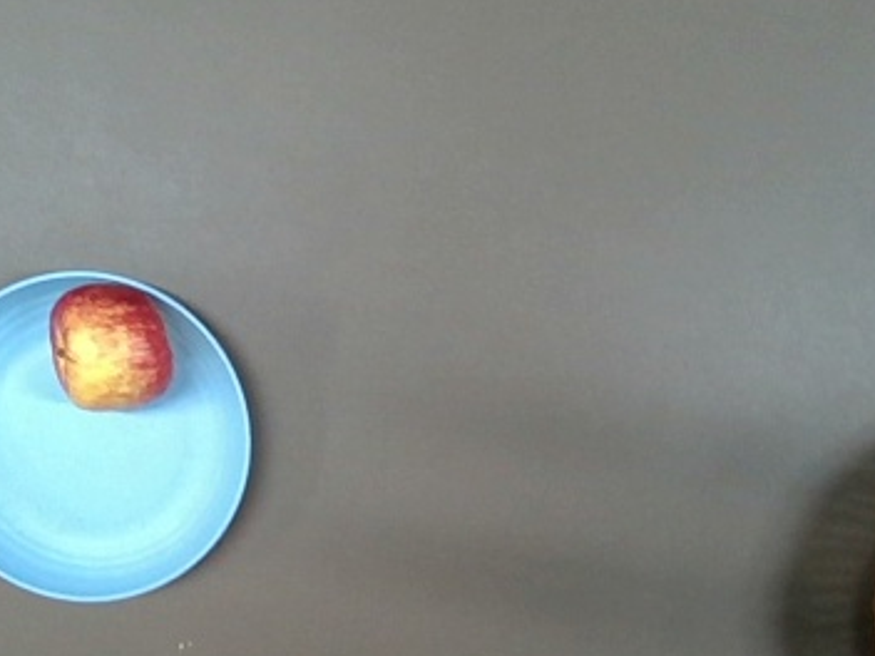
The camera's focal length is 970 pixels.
what is distance of the blue plate near (85, 505) to the camera
Measure in inches. Round it. Say it as you would aloud. -> twenty-four inches
Estimate the real-world distance between the blue plate near (85, 505) and the apple near (108, 329). Measure in inches. Round it. Say it as you would aloud. -> five inches
Confirm or deny: the apple near (108, 329) is wider than 2 inches. -> yep
